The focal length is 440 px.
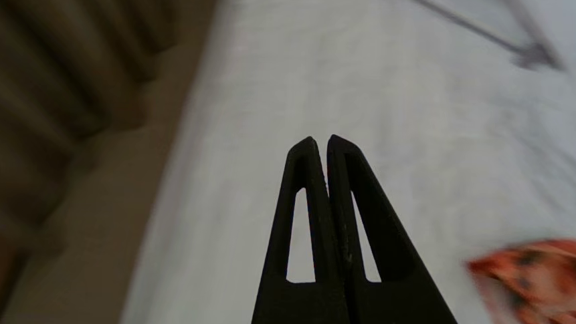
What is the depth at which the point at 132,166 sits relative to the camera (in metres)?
1.51

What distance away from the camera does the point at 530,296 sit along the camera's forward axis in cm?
58.1

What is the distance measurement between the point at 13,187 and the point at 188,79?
0.71 meters

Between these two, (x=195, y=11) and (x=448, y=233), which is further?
(x=195, y=11)

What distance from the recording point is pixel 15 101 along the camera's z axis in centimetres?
124.3

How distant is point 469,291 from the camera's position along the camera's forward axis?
61.2 centimetres

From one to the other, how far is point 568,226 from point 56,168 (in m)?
1.48

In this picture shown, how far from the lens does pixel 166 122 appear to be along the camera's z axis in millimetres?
1587

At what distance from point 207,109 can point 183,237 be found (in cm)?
25.0

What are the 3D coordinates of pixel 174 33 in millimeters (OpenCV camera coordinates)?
(-467, -526, 1775)

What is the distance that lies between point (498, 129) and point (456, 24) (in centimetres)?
24.1

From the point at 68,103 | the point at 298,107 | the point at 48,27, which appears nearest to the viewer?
the point at 298,107

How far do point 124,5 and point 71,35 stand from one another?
0.28m

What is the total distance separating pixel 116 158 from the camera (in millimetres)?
1529

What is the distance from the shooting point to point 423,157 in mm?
717

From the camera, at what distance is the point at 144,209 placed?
1.42 metres

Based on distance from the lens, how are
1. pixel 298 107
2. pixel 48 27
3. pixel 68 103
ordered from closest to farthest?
pixel 298 107 → pixel 48 27 → pixel 68 103

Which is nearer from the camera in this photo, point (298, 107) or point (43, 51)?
point (298, 107)

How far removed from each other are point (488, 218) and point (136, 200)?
112.6 cm

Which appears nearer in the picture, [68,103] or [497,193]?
[497,193]

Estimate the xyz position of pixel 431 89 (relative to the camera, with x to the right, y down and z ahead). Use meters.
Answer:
(0.255, -0.129, 0.778)

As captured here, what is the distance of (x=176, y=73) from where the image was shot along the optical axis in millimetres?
1697

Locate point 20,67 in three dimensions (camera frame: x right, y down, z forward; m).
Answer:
(-0.787, -0.277, 1.262)
